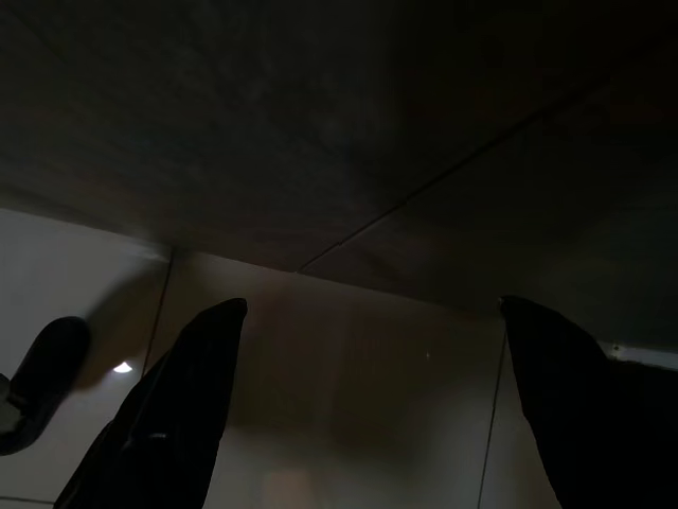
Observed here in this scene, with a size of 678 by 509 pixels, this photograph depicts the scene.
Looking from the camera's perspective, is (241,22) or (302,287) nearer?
(241,22)

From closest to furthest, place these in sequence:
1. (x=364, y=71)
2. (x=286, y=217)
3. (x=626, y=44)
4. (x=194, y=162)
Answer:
(x=626, y=44) → (x=364, y=71) → (x=194, y=162) → (x=286, y=217)

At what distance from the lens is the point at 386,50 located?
0.096 m

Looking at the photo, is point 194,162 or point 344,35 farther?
point 194,162

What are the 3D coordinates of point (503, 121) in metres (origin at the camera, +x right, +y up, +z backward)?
(0.044, 0.033, -0.117)

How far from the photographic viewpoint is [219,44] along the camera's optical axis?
0.106 meters

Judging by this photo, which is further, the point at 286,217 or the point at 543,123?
the point at 286,217

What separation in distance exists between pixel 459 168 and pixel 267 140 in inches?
2.73

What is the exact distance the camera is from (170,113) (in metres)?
0.142

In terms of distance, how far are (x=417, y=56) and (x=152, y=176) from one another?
17.8 cm

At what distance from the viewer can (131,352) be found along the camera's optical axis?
0.625 meters

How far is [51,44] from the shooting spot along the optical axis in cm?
12.5

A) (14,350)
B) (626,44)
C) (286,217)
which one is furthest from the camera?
(14,350)

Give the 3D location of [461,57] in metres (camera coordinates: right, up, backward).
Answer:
(0.026, 0.040, -0.093)

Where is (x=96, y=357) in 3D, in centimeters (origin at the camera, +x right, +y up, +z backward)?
(-34.9, -16.3, -61.4)

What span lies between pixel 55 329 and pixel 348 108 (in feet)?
2.009

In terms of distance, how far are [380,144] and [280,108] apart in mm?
36

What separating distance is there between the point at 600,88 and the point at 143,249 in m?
0.651

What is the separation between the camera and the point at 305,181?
0.197 metres

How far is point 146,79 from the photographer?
5.30 inches

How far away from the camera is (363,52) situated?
9.9 cm

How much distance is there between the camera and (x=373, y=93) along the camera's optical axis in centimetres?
11.6

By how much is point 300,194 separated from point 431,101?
0.379ft
